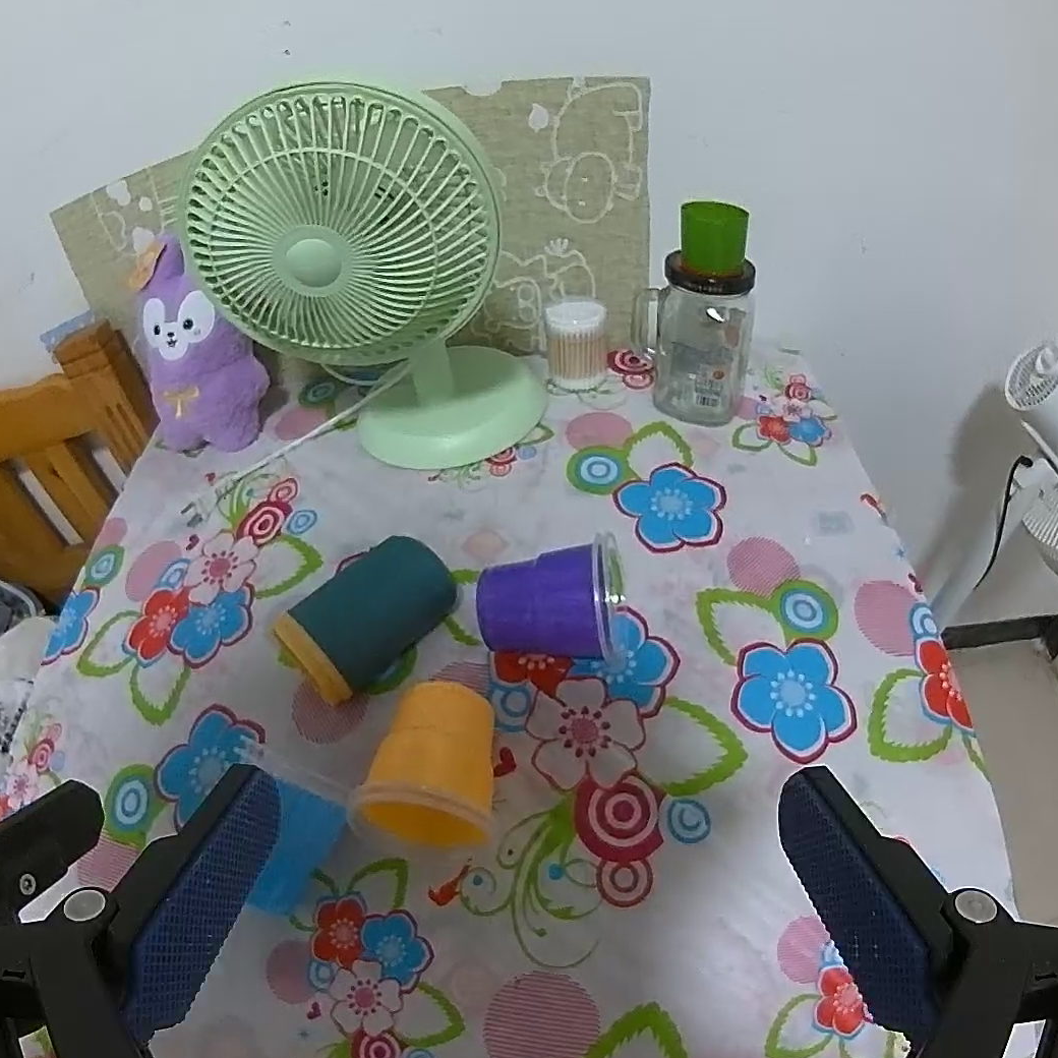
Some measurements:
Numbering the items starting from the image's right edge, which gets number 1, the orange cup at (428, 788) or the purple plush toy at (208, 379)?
The orange cup

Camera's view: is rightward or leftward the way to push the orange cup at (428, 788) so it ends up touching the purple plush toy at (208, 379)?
Leftward

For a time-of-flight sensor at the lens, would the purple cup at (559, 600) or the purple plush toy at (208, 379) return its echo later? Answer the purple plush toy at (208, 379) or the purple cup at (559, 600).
The purple plush toy

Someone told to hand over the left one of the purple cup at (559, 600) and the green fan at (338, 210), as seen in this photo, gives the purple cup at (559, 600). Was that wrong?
Yes

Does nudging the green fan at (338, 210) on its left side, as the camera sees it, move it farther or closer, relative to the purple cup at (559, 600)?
Closer

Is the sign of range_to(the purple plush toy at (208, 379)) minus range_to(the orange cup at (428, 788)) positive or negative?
Positive

